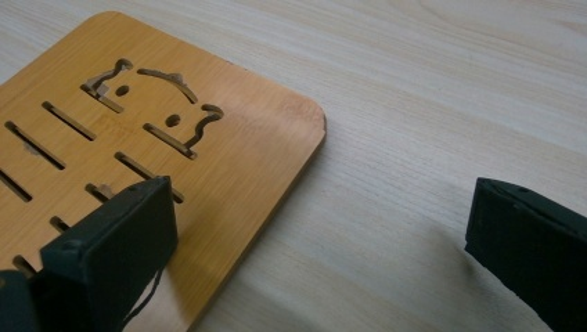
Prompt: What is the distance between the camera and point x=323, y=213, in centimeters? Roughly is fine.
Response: 11 centimeters

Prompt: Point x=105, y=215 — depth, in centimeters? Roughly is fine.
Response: 6 centimeters

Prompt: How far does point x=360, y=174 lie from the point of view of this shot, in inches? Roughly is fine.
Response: 5 inches

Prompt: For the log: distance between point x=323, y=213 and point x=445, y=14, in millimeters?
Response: 122 millimeters

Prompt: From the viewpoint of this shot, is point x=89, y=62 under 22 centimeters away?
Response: yes

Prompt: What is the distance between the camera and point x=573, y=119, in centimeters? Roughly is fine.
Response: 12 centimeters

